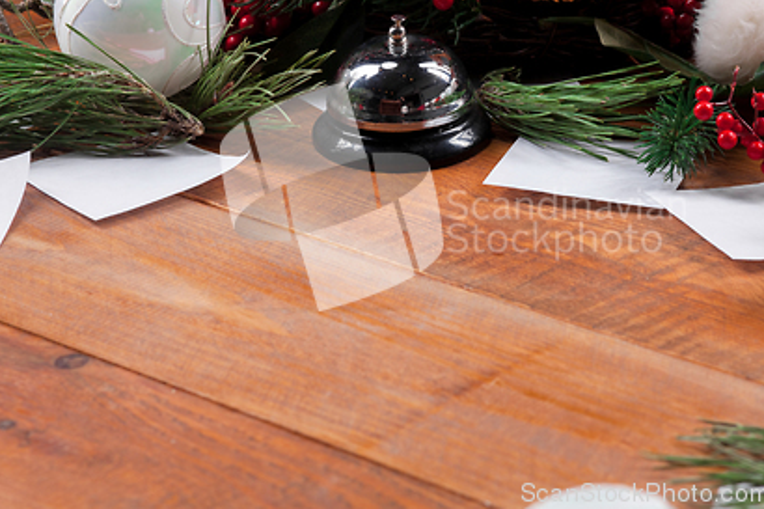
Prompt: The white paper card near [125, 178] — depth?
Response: 0.558 m

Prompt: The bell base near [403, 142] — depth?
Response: 0.570 m

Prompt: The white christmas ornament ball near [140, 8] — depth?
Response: 0.568 m

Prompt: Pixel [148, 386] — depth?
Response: 0.436 m

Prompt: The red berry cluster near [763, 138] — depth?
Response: 0.573 m

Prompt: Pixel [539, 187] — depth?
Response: 0.553 m

